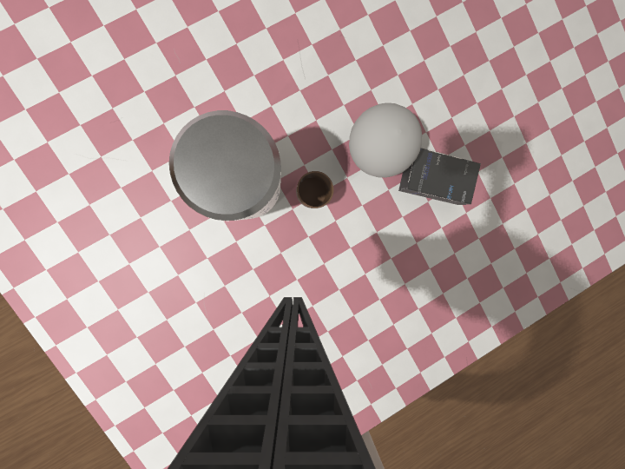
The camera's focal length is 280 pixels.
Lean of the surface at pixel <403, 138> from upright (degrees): 78
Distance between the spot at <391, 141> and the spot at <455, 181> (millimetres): 100
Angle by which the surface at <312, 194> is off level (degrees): 0
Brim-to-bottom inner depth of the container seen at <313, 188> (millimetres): 29
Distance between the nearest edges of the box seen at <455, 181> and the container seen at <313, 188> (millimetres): 78
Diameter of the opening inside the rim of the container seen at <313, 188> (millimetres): 32
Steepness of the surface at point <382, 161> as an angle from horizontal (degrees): 50
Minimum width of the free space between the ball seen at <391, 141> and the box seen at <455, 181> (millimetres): 6
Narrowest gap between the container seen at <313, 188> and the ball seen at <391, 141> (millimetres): 30
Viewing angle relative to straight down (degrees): 8
